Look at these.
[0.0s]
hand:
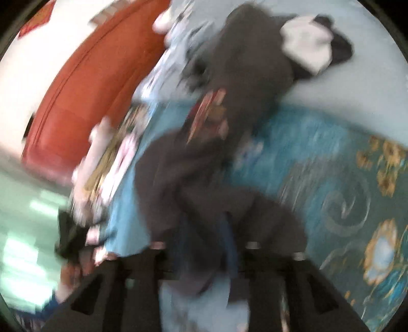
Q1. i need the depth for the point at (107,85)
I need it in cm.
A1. 74.2 centimeters

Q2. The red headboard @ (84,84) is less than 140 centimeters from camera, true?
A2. yes

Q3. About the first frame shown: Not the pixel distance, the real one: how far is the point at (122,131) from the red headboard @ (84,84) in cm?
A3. 44.0 centimeters

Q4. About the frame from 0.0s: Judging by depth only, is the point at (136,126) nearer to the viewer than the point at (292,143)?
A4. no

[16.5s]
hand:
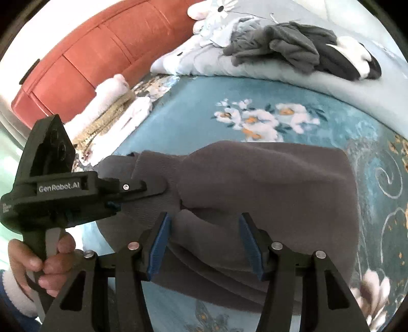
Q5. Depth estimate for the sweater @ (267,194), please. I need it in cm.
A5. 14.1 centimeters

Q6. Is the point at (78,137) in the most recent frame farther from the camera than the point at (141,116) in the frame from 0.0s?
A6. no

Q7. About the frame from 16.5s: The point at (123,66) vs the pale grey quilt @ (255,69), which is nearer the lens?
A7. the pale grey quilt @ (255,69)

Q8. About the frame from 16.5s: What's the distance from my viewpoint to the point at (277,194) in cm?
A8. 13.9 centimeters

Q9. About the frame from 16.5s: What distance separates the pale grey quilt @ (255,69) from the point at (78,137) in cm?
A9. 52.1 centimeters

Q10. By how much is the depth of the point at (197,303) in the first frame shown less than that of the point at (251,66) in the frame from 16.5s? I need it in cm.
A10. 13.2 centimeters

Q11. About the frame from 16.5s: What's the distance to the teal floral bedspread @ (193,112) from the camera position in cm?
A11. 37.3 centimeters

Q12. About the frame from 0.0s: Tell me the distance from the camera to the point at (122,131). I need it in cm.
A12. 75.6 centimeters

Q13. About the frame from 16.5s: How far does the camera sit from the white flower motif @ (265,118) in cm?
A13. 27.6 centimeters

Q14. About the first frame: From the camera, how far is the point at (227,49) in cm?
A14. 19.4 centimeters

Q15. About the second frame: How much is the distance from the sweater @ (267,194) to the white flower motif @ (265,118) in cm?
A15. 19.4 centimeters

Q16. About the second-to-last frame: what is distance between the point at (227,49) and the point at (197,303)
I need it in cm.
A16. 40.9 centimeters

